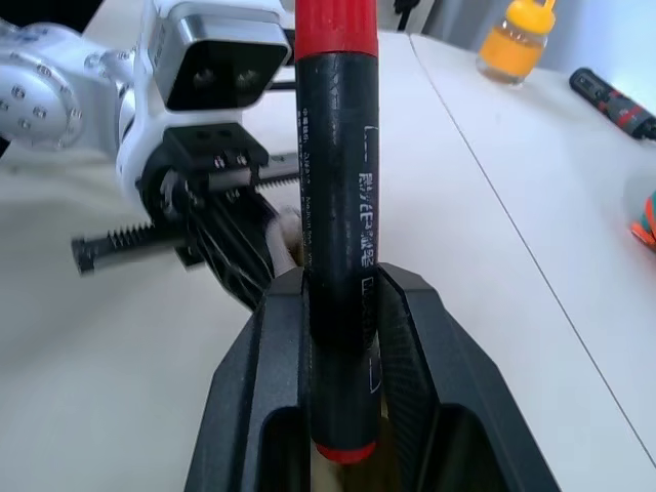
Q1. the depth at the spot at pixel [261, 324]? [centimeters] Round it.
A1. 7

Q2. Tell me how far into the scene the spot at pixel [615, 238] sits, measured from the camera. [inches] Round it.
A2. 15

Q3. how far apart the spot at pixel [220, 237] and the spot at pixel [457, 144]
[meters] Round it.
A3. 0.35

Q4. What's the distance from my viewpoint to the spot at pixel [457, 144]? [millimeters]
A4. 435

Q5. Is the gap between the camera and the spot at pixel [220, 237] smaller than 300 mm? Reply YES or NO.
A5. YES

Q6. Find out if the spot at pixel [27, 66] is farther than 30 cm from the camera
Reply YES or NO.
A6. NO

